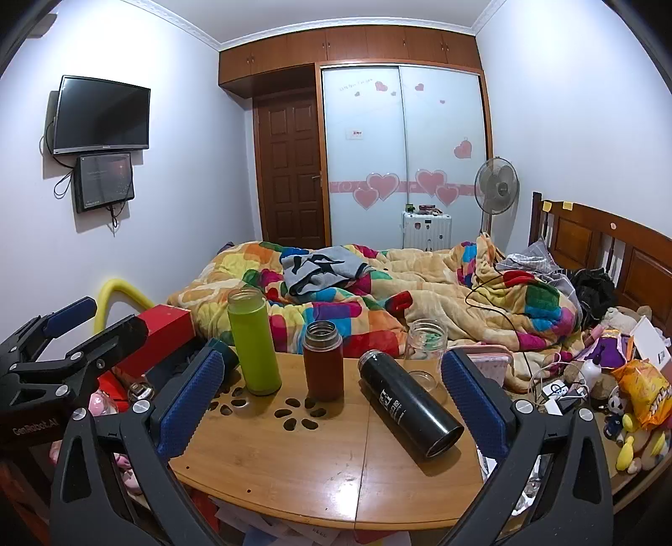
From where the picture was taken, the pink phone near (x=489, y=363) is about 52.0 centimetres away.
In camera coordinates, the black flask near (x=409, y=407) has a depth of 30.6 centimetres.
The distance between the lens and the tall green cup near (x=254, y=341) is 37.9 centimetres.
Between the shorter brown cup near (x=322, y=360) and the wooden table near (x=293, y=458), the nearer to the camera turns out to be the wooden table.
Subtracting the depth of pixel (x=419, y=390) from that of pixel (x=186, y=163) gives 139.3 centimetres.
The distance between the camera and pixel (x=137, y=245) comes out to 131.2 centimetres.
